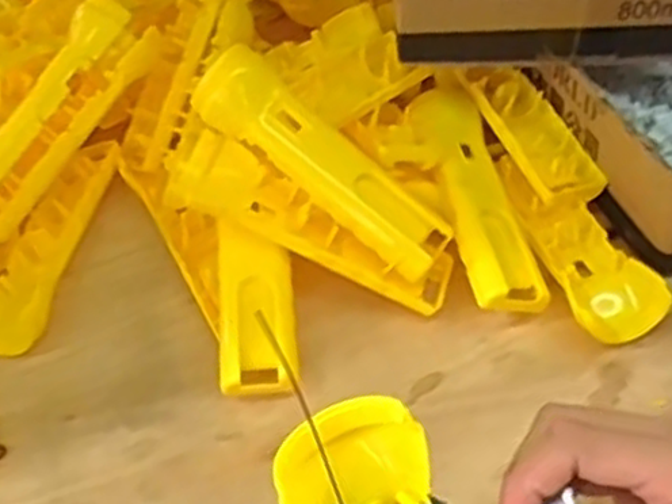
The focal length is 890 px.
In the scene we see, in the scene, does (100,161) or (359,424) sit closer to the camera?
(359,424)

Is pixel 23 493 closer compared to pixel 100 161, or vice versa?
pixel 23 493

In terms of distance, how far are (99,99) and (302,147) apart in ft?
0.480

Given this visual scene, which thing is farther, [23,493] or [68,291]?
[68,291]

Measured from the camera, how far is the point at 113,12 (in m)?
0.550

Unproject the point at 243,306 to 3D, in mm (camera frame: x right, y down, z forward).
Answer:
(-50, 30, 486)

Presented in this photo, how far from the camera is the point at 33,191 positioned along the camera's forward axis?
1.799 feet

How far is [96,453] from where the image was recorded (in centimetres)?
46.6

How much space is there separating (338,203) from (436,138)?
0.089 meters

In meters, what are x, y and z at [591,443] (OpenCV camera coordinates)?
(0.088, 0.066, 0.310)

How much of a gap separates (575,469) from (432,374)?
0.178 meters

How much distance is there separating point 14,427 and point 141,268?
118 mm

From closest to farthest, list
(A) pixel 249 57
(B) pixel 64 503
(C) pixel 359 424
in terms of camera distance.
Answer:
(C) pixel 359 424 → (B) pixel 64 503 → (A) pixel 249 57

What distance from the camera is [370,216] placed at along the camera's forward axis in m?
0.496

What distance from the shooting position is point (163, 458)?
1.512ft

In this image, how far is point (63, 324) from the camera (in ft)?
1.702

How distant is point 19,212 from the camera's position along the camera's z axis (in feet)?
1.785

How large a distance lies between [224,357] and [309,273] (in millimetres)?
79

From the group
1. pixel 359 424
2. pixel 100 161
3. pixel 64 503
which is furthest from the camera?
pixel 100 161

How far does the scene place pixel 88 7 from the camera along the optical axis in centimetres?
55.3

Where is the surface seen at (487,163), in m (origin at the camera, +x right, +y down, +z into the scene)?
(0.093, -0.055, 0.551)

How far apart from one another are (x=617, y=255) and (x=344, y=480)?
26.3cm

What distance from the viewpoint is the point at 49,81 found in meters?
0.552
